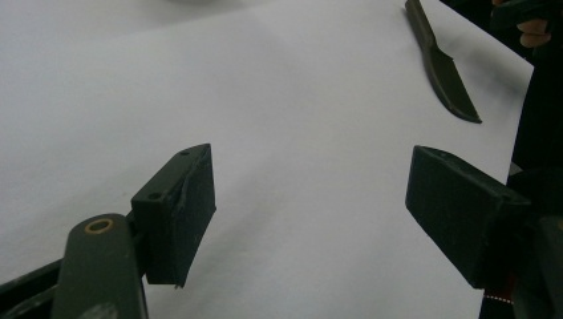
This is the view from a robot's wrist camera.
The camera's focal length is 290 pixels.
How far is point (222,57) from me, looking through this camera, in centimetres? 22.2 centimetres
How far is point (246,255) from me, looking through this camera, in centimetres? 14.4 centimetres
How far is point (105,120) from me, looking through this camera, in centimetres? 15.9 centimetres
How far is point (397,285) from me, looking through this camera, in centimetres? 16.5 centimetres
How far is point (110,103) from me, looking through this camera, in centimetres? 16.6 centimetres
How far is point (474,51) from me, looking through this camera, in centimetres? 41.6 centimetres
